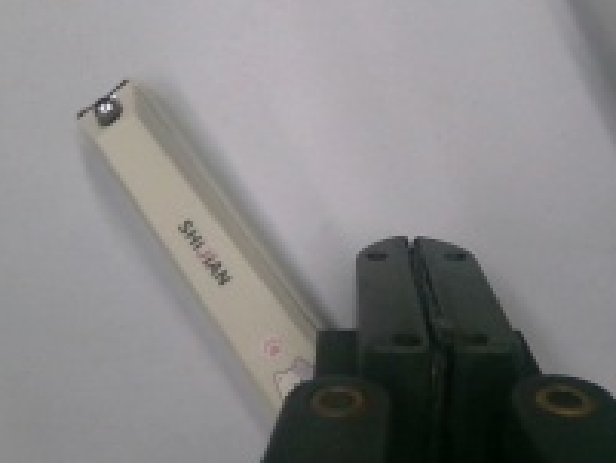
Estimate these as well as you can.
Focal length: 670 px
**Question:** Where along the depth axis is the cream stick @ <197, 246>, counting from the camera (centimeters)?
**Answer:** Somewhere near 10.5 cm.

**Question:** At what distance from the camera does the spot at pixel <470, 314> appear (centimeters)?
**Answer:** Around 7.9 cm.

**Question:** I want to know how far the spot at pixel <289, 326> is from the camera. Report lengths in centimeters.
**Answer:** I'd estimate 10.8 cm.

